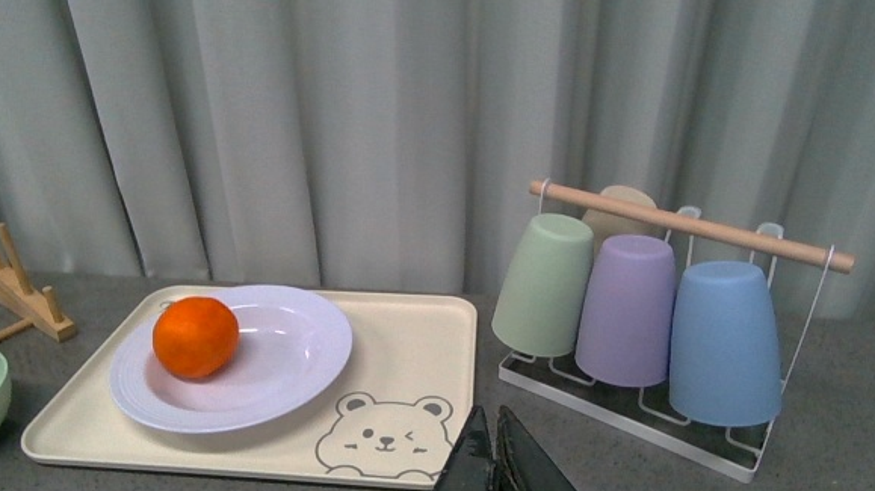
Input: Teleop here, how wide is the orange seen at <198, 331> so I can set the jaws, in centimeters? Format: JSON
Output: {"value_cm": 7.5}
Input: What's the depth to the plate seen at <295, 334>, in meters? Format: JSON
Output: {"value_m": 0.629}
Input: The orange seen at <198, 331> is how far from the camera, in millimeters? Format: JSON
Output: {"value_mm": 548}
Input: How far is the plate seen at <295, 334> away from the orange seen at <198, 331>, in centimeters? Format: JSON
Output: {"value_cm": 10.8}
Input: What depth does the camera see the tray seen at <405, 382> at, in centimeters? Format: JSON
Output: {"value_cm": 57.6}
